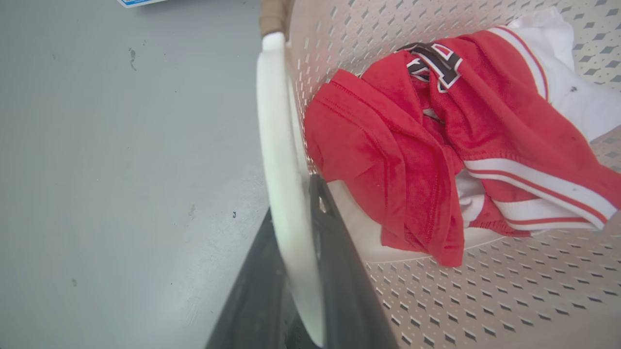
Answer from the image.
what depth is the spot at 196,172 at
Round it. Answer: 0.37 meters.
How far is the spot at 190,76 from the spot at 196,172? Round it. Answer: 0.15 meters.
which one closer to camera, the spot at 190,76 or the spot at 387,75? Answer: The spot at 387,75.
